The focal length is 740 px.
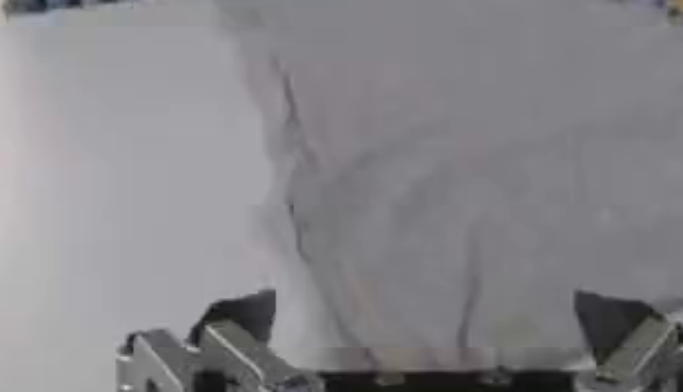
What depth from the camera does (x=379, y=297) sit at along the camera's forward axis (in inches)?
10.28

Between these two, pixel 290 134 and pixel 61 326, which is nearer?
pixel 61 326

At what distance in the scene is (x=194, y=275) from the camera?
0.28 m

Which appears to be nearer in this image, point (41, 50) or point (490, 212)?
point (490, 212)

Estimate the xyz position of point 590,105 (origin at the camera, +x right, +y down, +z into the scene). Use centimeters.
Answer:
(12.8, -4.6, 36.7)

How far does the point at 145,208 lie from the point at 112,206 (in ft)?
0.05

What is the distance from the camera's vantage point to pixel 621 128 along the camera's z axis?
0.34 m

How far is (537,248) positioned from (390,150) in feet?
0.32

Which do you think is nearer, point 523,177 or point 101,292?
point 101,292

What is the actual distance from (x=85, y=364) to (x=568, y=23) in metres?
0.36

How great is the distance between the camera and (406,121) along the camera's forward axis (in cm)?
37.1

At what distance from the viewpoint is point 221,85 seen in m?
0.43

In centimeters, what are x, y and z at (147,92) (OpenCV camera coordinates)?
(-11.3, -6.1, 43.3)

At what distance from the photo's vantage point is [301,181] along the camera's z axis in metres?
0.33

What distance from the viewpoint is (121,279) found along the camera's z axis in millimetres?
287

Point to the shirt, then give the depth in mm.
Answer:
(628, 105), 363 mm

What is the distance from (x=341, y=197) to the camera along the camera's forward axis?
0.32 metres

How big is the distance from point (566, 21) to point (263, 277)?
11.66 inches
